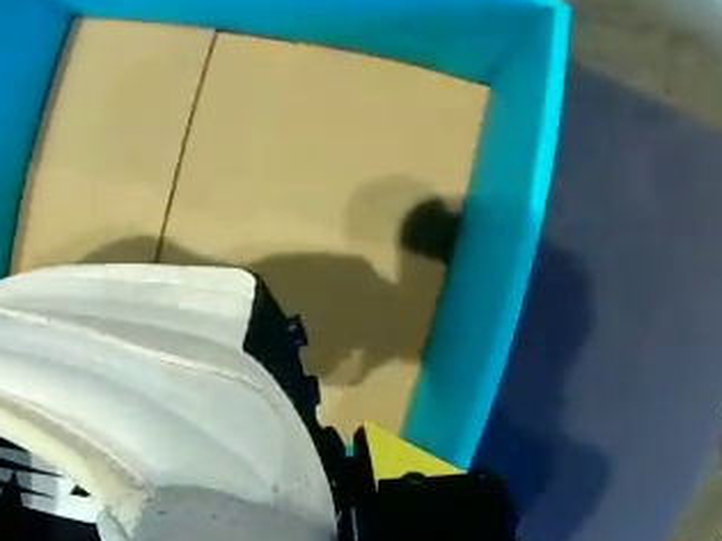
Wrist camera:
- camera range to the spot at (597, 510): 36.1 centimetres
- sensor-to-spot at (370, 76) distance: 33.3 centimetres
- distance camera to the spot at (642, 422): 35.6 centimetres
